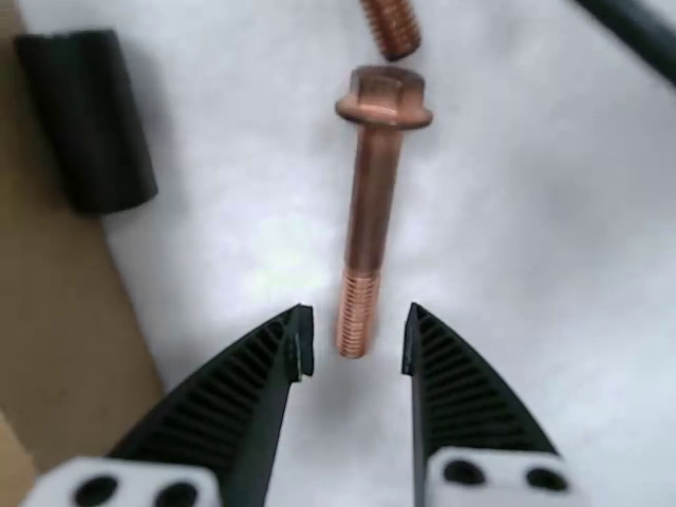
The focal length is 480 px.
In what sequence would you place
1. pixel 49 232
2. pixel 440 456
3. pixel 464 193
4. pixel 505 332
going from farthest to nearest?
1. pixel 505 332
2. pixel 464 193
3. pixel 49 232
4. pixel 440 456

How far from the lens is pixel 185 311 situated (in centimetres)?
13.4

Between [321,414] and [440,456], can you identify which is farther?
[321,414]

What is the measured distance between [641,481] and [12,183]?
22.4 centimetres

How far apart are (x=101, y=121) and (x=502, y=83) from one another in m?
0.09

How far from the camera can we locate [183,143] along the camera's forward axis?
115 mm

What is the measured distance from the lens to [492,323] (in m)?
0.14

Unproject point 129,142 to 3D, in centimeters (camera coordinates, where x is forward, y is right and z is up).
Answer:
(10.4, -4.5, 2.4)

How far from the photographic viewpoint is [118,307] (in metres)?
0.13

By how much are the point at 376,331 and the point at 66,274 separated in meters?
0.08

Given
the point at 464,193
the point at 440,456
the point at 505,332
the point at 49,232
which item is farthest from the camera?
the point at 505,332

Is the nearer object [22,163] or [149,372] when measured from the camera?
[22,163]

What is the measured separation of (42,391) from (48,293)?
0.065 feet

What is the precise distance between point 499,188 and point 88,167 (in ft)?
0.32

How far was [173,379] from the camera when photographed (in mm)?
144

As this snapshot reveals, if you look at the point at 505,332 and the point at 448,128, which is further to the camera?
the point at 505,332

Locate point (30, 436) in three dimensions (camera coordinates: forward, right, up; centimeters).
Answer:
(9.0, -5.8, -3.5)

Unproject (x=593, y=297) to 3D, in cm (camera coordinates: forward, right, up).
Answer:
(14.3, 7.6, -1.3)

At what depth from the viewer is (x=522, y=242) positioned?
0.13 metres

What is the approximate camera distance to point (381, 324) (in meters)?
0.14

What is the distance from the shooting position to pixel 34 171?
0.325 ft

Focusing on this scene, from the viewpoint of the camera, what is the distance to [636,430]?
0.17 metres
